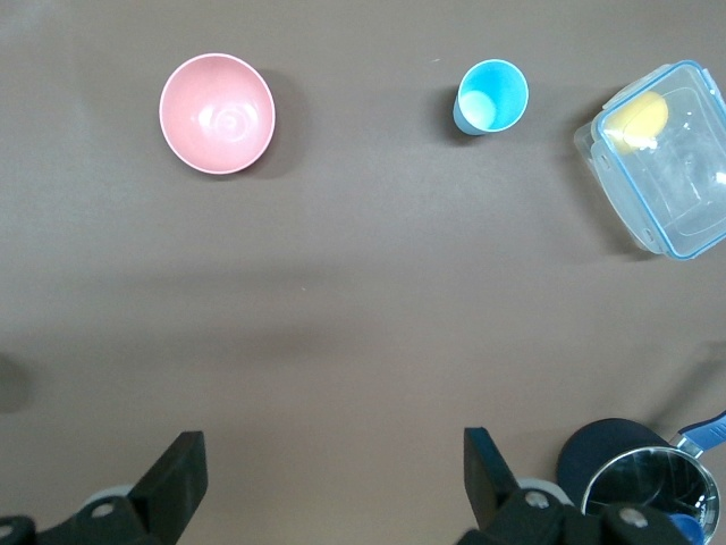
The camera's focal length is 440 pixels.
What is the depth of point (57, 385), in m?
0.602
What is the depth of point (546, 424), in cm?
60.7
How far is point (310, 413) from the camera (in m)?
0.605
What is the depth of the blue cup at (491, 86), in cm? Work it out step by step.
True size ≈ 8.4 cm
Edges: (491, 59), (491, 132)
Size in pixels = 132 - 59 = 73 px
Depth = focal length · true size / size in pixels = 440 · 8.4 / 73 = 50.6 cm
